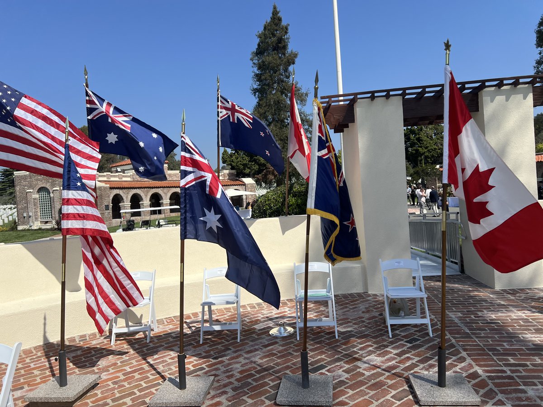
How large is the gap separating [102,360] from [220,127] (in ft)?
14.2

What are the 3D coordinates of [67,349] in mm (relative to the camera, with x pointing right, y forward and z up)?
(-3071, 5805, -2205)

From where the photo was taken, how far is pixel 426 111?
7.94 meters

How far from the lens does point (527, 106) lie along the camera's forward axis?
768 cm

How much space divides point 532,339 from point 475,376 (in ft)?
5.07

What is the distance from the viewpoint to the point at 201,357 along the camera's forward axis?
5.22 m

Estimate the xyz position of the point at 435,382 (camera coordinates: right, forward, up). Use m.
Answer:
(1.68, 3.95, -1.84)

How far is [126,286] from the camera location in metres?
4.81

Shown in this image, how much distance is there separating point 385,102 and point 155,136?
4.61 metres

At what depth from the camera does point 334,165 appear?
14.2 feet

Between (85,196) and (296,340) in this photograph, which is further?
(296,340)

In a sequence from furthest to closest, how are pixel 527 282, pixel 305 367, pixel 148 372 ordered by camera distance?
pixel 527 282 → pixel 148 372 → pixel 305 367

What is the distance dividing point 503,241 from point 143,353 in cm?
473

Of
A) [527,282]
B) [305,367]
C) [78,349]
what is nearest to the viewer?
[305,367]

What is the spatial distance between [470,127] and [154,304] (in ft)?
17.6

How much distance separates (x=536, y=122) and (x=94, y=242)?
1916 inches

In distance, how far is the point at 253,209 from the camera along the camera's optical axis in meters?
11.9

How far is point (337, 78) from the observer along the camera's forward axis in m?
11.8

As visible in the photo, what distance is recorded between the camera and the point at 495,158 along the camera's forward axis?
143 inches

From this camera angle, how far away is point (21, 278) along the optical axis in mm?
6391

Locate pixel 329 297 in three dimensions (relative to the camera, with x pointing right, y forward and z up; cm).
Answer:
(85, 566, -139)

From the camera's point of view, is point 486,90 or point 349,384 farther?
point 486,90

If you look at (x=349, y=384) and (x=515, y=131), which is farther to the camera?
(x=515, y=131)
